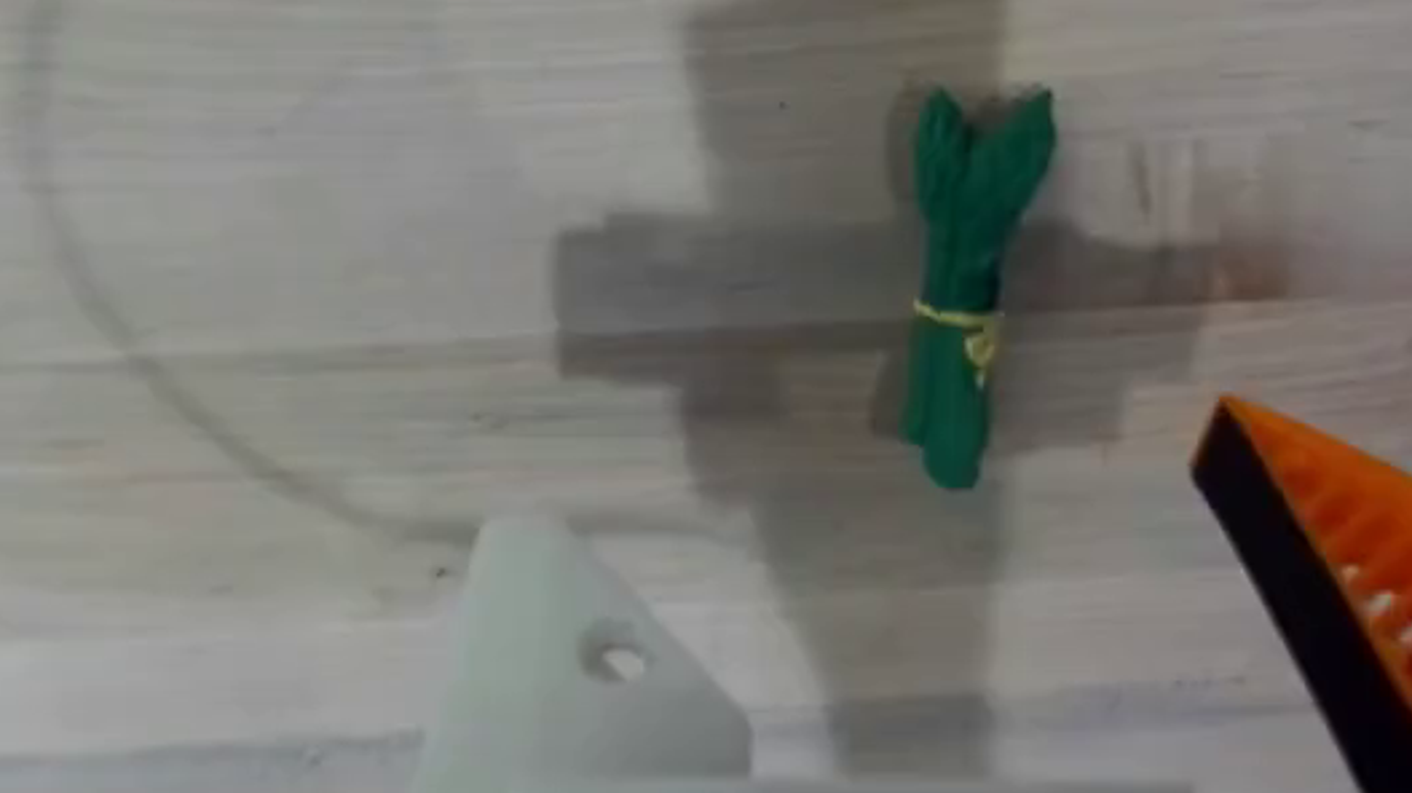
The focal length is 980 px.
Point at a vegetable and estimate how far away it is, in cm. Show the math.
Position in the image: (968, 271)
Edge pixels: (964, 490), (987, 99)
Apparent size = √((987 − 964)² + (490 − 99)²) = 392 px
Real size ≈ 10.3 cm
Distance from the camera = focal length × real size / apparent size = 980 × 10.3 / 392 = 25.8 cm
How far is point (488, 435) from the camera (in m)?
0.28
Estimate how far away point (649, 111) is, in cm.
25.4
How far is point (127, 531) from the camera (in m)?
0.28
